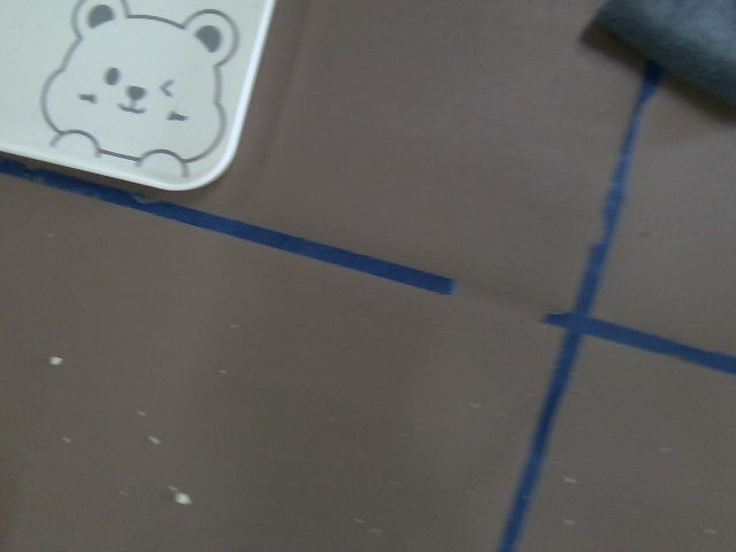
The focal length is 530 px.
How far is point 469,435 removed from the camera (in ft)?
1.000

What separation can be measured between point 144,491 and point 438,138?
273 mm

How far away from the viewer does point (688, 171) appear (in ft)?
0.979

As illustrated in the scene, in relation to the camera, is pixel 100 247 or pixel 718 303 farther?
pixel 100 247

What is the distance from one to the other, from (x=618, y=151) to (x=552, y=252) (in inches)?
2.68

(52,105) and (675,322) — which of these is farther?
(52,105)

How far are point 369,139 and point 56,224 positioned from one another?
0.200 meters

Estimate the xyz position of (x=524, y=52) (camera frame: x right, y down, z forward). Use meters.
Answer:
(0.090, -0.129, 0.308)

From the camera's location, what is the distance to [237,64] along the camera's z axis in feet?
1.059

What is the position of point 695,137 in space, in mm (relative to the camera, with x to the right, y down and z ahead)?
(183, -77, 299)

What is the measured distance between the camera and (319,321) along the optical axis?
313mm

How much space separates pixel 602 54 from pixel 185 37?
0.808 ft

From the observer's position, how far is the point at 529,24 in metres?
0.308

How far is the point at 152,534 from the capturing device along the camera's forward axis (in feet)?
1.039

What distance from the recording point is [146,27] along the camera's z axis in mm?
325

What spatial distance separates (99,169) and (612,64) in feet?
1.013

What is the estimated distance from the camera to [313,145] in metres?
0.316

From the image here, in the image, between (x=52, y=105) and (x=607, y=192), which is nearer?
(x=607, y=192)

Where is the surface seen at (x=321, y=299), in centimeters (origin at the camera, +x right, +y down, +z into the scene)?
(-2.8, 1.5, 31.4)

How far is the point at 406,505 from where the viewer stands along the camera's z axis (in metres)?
0.306

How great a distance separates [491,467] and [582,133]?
19.7cm
